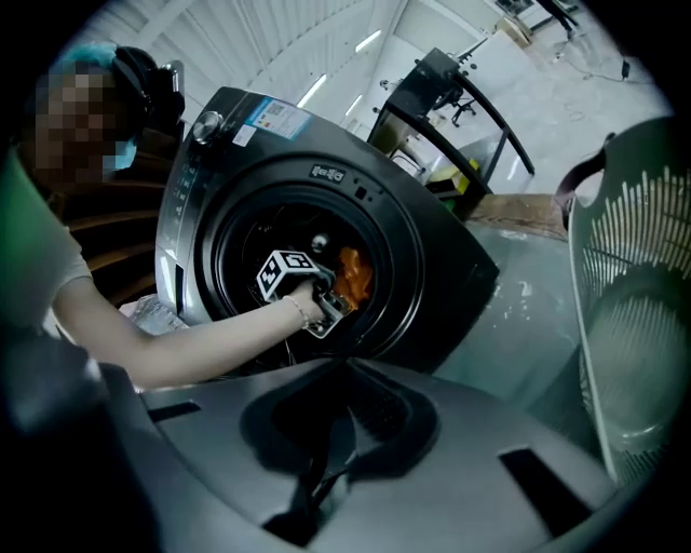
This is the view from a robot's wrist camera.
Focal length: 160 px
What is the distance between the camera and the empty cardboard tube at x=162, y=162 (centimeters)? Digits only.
not in frame

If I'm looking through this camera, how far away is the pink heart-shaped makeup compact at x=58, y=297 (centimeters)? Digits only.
not found

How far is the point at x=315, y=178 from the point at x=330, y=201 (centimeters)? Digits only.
4.7

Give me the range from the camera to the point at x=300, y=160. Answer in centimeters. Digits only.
23.0

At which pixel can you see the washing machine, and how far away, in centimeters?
x=432, y=259, 31.3 cm

